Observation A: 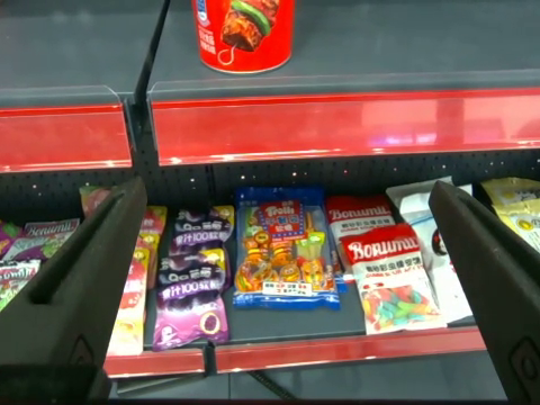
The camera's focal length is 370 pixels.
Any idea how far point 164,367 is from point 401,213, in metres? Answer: 0.452 m
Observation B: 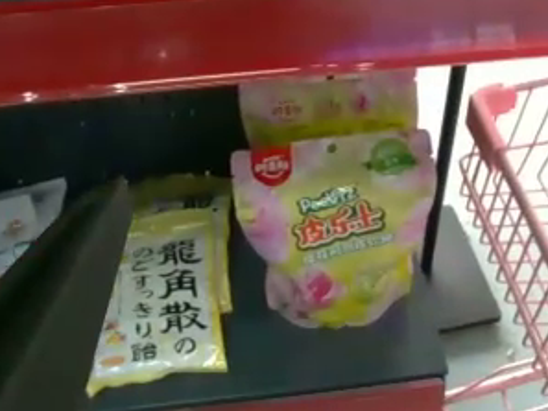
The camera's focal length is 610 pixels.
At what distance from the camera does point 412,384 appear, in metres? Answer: 0.581 m
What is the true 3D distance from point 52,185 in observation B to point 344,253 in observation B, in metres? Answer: 0.368 m
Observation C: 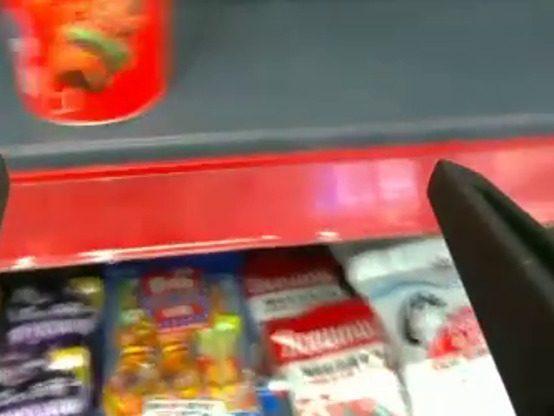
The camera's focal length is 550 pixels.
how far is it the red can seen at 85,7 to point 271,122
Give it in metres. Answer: 0.100 m
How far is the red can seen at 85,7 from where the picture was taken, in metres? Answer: 0.222 m
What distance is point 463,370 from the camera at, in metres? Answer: 0.625 m
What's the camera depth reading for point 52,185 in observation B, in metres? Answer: 0.725 m
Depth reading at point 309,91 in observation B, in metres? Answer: 0.587 m
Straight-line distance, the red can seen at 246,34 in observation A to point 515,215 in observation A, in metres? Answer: 0.633 m
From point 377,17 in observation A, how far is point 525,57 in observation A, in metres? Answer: 0.126 m
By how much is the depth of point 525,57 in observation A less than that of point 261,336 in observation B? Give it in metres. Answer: 0.324 m
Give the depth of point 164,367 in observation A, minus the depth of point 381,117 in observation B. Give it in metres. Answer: -0.096 m
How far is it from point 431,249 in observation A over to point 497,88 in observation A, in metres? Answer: 0.377 m
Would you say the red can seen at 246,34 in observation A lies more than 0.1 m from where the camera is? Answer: yes
